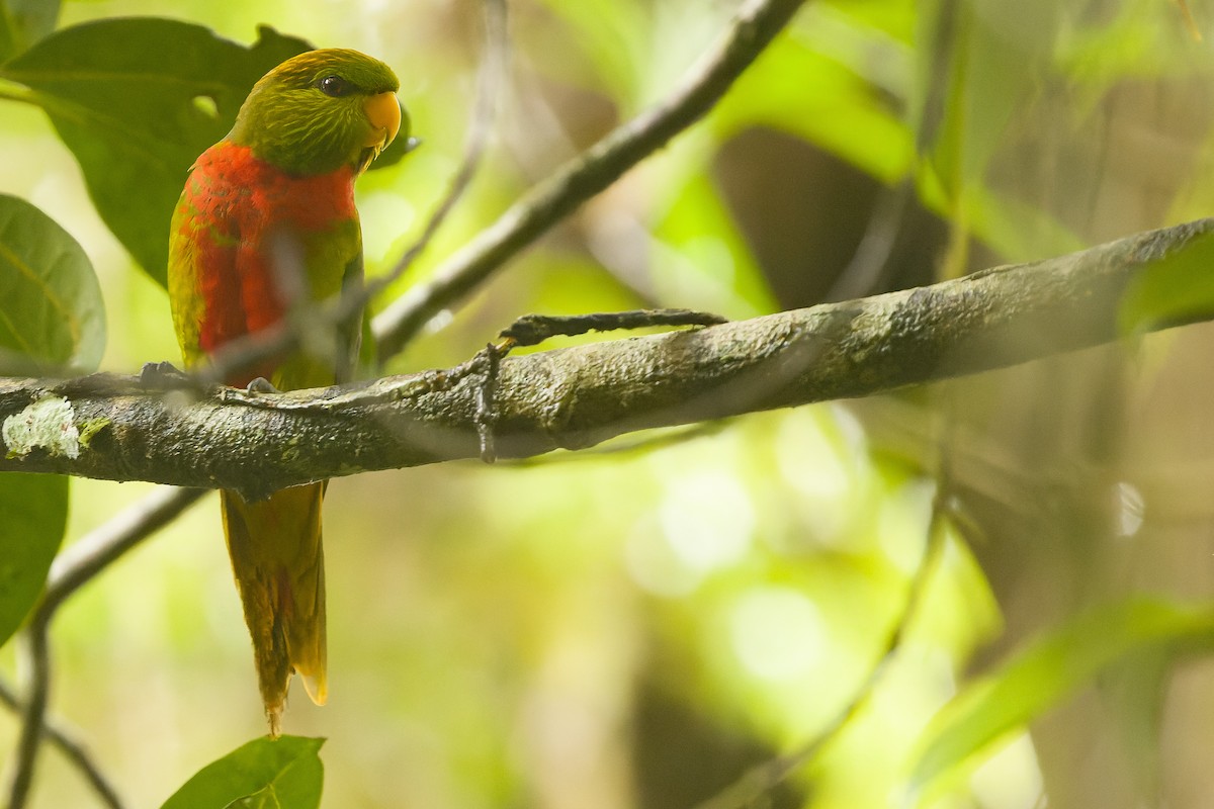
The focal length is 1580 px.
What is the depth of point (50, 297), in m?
0.411
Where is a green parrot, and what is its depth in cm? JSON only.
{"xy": [256, 281], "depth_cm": 44.3}
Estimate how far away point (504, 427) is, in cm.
35.4
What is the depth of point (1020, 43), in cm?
38.7
